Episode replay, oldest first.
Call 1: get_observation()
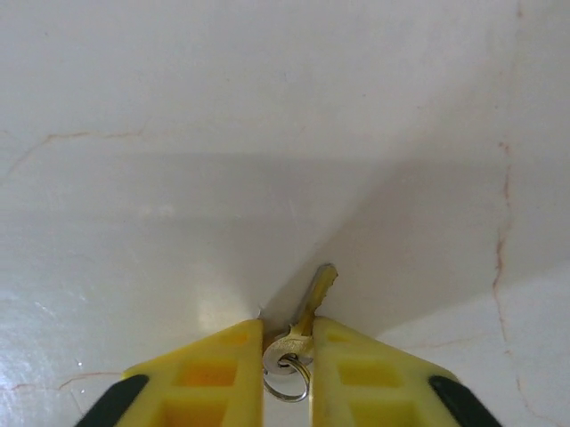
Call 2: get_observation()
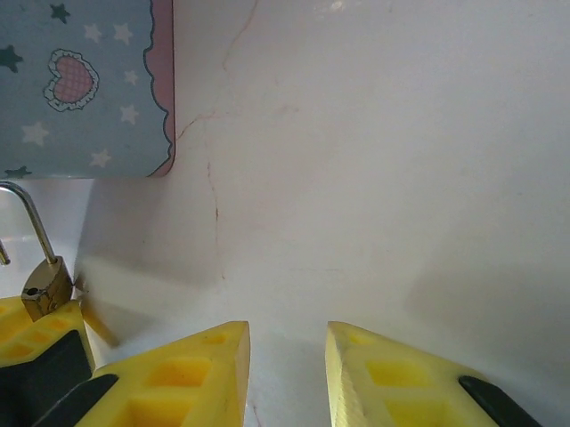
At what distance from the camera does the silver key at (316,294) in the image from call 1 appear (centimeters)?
About 8.6 cm.
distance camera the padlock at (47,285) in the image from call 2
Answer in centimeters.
18.3 cm.
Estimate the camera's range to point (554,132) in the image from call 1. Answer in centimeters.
Around 7.1 cm.
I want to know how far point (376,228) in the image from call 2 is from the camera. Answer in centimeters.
It's 9.0 cm away.
